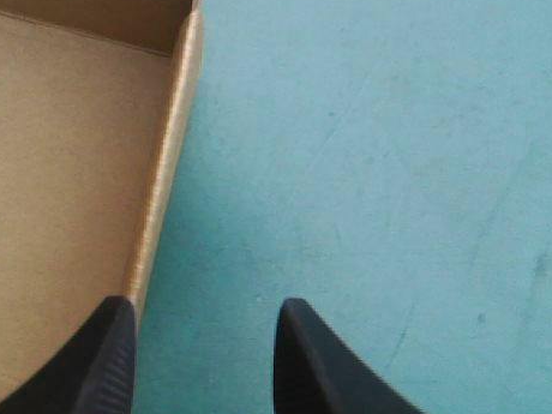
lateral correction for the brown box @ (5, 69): left
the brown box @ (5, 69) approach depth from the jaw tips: 17 cm
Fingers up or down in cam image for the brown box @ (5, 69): up
